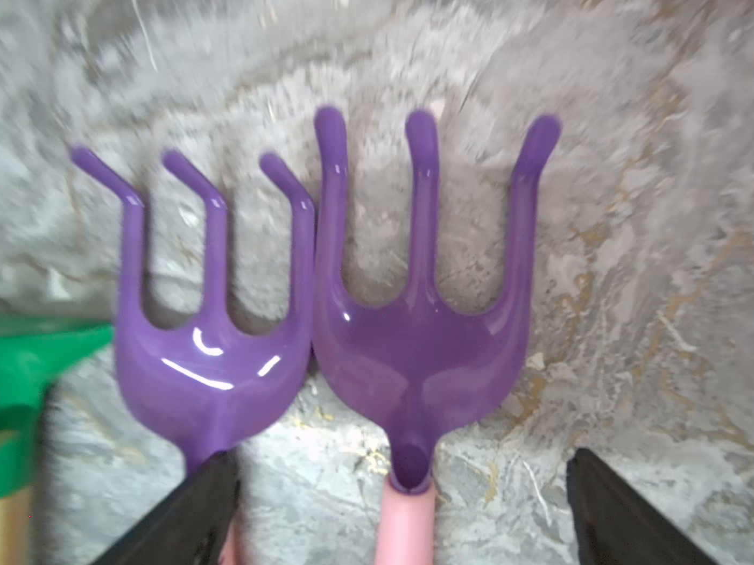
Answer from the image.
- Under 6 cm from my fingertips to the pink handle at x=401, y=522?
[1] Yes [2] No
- [1]
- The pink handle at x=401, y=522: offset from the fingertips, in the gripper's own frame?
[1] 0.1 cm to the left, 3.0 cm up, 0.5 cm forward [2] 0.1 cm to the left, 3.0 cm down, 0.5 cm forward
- [2]
